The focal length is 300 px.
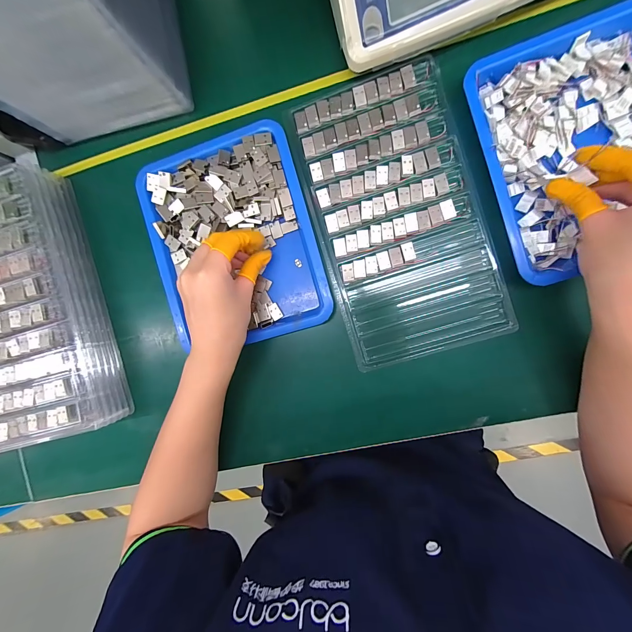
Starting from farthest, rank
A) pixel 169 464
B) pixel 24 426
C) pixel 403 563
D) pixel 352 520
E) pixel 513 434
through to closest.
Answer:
pixel 513 434 → pixel 24 426 → pixel 169 464 → pixel 352 520 → pixel 403 563

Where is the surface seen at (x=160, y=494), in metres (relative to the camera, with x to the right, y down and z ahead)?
(-0.153, 0.176, 0.292)

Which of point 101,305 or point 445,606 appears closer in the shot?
point 445,606

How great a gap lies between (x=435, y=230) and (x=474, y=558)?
270mm

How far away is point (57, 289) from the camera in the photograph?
31.8 centimetres

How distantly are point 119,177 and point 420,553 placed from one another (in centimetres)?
49.3

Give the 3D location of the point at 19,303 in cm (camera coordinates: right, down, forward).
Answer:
(-32.0, -1.3, 32.0)

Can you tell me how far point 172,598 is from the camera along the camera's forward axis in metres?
0.21

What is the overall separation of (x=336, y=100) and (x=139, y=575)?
0.47 meters

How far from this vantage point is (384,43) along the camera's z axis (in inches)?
10.86

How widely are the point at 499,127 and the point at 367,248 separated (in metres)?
0.17

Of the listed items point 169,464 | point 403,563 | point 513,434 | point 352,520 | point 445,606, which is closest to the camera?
point 445,606

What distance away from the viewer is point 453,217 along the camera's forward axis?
0.30m

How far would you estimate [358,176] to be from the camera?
1.017 feet

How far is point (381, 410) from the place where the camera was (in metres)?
0.32

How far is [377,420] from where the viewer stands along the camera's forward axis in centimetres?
32.0

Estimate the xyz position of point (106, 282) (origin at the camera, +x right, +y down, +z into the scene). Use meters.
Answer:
(-0.256, -0.041, 0.362)

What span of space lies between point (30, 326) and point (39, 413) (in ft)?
0.31

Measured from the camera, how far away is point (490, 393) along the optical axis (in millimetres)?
306

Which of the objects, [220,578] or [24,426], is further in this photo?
[24,426]

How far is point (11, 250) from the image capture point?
0.32m

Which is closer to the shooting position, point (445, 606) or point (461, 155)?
point (445, 606)

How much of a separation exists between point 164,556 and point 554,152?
506mm
